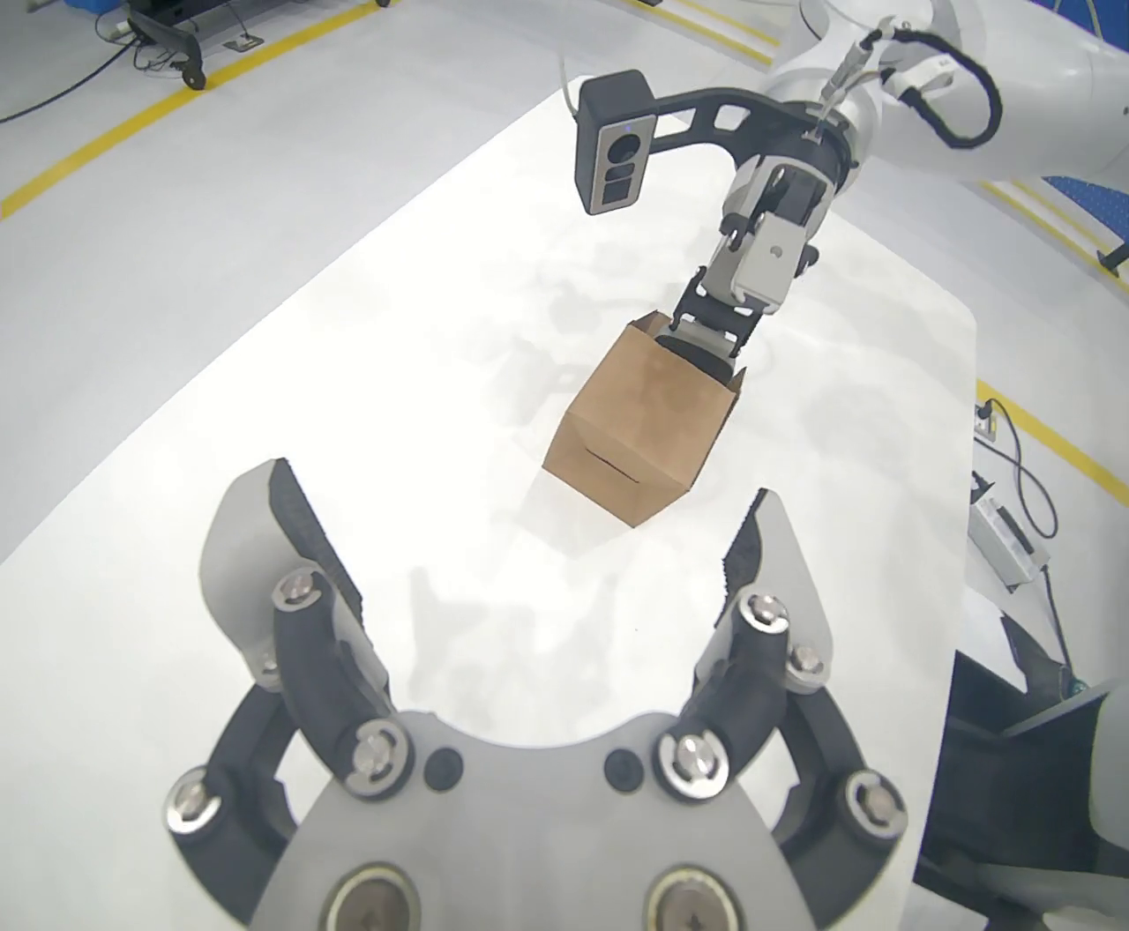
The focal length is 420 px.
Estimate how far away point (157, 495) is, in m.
0.249
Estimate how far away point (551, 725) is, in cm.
24.1
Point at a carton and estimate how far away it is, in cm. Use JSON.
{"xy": [631, 426], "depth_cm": 23.8}
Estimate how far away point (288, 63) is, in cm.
144.4
